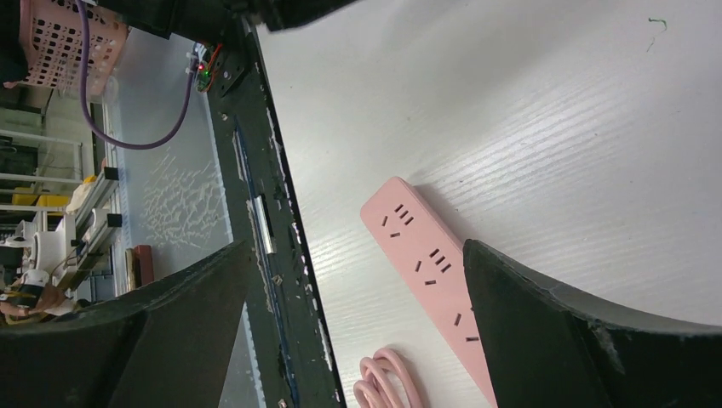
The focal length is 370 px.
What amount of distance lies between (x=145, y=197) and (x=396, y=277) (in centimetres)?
55.9

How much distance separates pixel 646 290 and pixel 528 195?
0.078 m

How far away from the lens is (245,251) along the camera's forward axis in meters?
0.141

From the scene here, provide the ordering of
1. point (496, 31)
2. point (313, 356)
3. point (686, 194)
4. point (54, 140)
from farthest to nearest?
point (54, 140) > point (313, 356) > point (496, 31) > point (686, 194)

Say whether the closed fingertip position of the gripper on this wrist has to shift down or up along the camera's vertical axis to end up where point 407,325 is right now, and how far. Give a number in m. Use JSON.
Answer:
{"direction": "down", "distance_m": 0.077}

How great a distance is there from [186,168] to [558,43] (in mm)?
509

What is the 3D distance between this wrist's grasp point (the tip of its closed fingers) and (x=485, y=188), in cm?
13.7

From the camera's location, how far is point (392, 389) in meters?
0.273

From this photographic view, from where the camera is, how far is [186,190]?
1.795ft

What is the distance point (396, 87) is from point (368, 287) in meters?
0.170

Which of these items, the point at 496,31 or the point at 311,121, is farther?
the point at 311,121

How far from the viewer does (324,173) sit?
357 millimetres

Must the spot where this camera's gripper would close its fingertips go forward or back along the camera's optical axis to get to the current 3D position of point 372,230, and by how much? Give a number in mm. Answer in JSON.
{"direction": "forward", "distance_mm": 122}

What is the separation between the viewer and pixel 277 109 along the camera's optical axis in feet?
1.360

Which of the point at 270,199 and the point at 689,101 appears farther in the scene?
the point at 270,199

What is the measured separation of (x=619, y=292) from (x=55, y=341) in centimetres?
23.7

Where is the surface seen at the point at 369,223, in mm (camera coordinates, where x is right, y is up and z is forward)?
(8, -13, 274)

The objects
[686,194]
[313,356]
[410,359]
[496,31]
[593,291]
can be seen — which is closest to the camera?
[686,194]

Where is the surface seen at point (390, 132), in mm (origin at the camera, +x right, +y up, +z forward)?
(26, 61, 308)

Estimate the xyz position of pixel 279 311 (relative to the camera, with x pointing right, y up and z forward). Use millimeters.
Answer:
(-84, -112, 388)

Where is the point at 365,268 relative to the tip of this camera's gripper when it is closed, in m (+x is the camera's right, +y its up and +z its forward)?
(0.007, -0.037, 0.167)

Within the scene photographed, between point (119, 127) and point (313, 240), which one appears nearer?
point (313, 240)

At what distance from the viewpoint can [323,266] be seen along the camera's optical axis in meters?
0.351

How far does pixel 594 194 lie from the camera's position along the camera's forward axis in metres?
0.209

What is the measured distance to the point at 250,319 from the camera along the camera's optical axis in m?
0.418

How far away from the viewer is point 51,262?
2.842ft

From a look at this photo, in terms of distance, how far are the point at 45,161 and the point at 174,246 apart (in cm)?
471.2
